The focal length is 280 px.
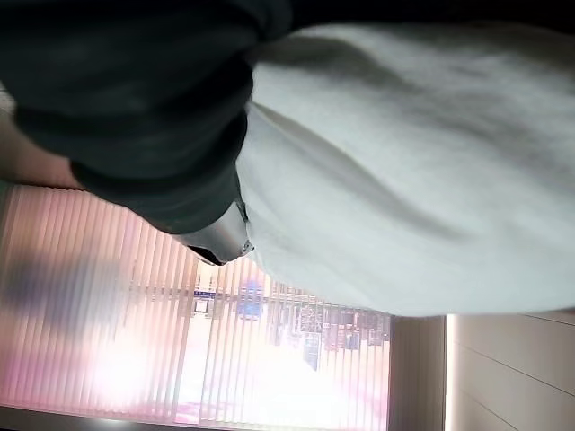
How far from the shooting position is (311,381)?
1.617 meters

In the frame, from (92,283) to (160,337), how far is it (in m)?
0.491

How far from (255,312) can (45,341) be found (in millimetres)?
1171

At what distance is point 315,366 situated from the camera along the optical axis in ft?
5.333

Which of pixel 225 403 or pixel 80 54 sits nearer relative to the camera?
pixel 80 54

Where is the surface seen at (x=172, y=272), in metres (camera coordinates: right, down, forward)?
(-0.590, 0.254, 1.628)

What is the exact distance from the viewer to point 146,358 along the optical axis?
158.8 cm

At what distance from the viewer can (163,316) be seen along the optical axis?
63.43 inches

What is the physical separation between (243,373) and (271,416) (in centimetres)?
28.4

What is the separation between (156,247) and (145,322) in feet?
1.407

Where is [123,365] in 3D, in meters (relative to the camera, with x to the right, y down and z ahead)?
(-0.840, 0.766, 1.578)

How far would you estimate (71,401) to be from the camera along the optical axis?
154.3 centimetres

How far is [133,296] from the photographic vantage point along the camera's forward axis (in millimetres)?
1609

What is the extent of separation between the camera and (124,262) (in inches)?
63.69

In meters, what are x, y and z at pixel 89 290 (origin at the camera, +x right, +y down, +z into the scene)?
(-1.043, 0.350, 1.598)

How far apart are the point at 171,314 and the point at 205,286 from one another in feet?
0.802

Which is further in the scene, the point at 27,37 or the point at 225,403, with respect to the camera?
the point at 225,403

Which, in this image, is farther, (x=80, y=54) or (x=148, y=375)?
(x=148, y=375)

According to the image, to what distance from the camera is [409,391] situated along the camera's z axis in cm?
152.9

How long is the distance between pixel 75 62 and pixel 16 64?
0.024m

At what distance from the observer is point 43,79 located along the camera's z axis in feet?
0.389
